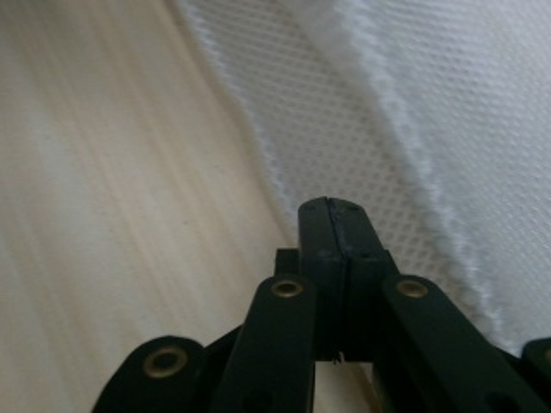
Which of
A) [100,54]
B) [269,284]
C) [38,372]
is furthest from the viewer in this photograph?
[100,54]

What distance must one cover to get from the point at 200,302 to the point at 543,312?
11.6 cm

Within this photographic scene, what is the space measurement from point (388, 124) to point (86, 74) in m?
0.110

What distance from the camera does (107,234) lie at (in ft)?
0.415

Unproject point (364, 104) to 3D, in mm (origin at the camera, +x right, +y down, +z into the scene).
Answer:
(33, -38, 136)

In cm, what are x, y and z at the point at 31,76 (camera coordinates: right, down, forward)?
(-8.7, -4.6, 13.7)

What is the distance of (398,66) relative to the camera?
0.458ft

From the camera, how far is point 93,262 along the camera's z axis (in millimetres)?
125

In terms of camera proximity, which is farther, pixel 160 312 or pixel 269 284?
pixel 160 312

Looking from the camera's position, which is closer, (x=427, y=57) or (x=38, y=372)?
(x=38, y=372)

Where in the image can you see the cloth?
(534,155)

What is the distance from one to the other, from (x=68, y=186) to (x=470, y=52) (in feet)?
0.512

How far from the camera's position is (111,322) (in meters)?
0.121

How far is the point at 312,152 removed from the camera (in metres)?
0.133

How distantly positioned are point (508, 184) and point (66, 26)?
172 millimetres

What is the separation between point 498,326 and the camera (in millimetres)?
121

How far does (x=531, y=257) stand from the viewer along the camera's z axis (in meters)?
0.126

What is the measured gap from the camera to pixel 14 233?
127mm
